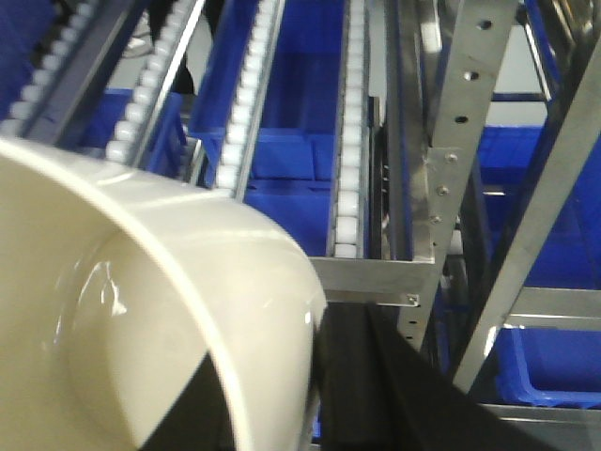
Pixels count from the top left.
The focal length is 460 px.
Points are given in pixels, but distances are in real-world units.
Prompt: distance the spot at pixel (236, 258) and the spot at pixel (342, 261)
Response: 42.2 cm.

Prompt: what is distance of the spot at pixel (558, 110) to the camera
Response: 41.9 cm.

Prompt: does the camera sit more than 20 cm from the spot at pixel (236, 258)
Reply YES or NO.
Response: NO.

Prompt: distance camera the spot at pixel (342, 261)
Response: 50.3 cm.

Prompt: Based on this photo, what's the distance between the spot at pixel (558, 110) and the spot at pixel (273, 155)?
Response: 63.5 cm.

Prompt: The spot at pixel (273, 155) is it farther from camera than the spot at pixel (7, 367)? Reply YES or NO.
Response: YES.

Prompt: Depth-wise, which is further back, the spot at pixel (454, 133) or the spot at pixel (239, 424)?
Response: The spot at pixel (454, 133).

